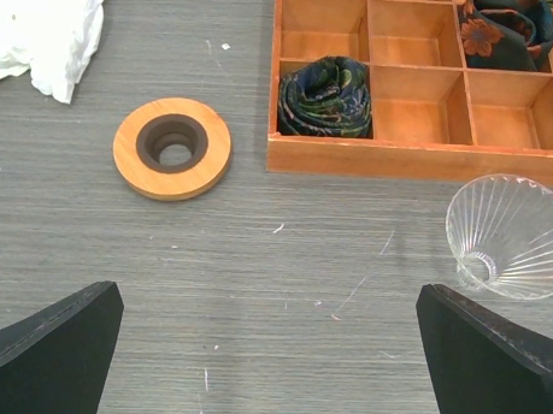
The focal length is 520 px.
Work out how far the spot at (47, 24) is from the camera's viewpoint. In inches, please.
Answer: approx. 18.5 in
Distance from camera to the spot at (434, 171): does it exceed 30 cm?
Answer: yes
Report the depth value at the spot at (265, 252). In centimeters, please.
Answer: approx. 43.3 cm
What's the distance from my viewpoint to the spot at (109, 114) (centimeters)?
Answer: approx. 49.1 cm
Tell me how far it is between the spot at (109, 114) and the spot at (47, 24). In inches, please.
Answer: approx. 3.6 in
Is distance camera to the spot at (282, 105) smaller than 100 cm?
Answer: yes
